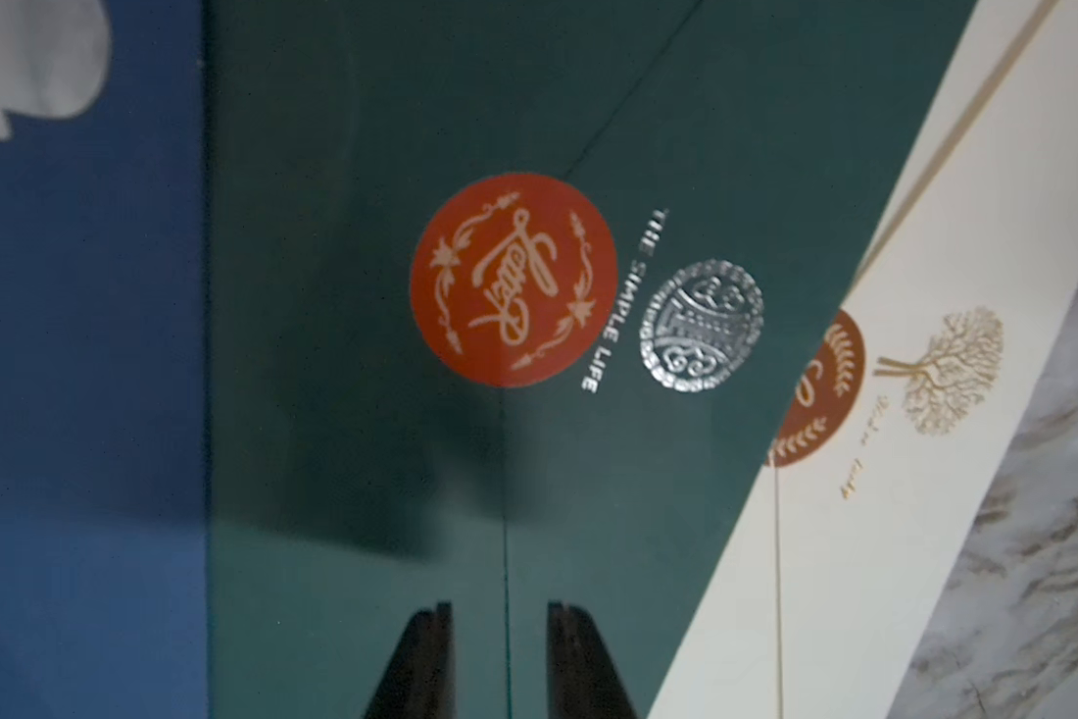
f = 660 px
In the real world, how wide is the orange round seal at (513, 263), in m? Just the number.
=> 0.032
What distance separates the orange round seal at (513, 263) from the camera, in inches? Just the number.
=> 3.9
